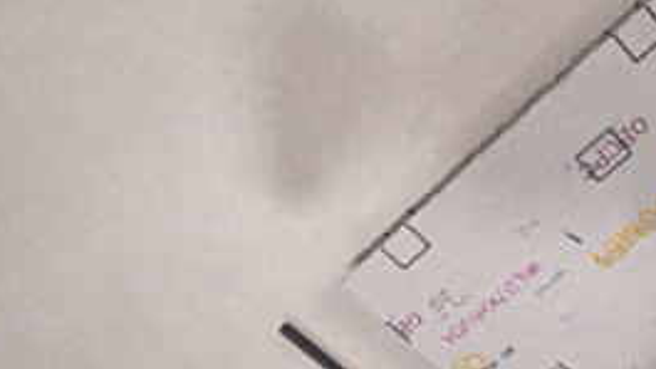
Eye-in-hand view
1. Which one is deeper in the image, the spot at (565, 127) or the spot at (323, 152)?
The spot at (323, 152)
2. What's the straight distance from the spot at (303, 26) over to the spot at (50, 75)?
0.060 m
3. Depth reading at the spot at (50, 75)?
0.167 m
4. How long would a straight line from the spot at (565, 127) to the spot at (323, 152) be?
0.059 m
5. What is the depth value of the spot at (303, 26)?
0.151 m
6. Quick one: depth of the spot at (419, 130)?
0.154 m
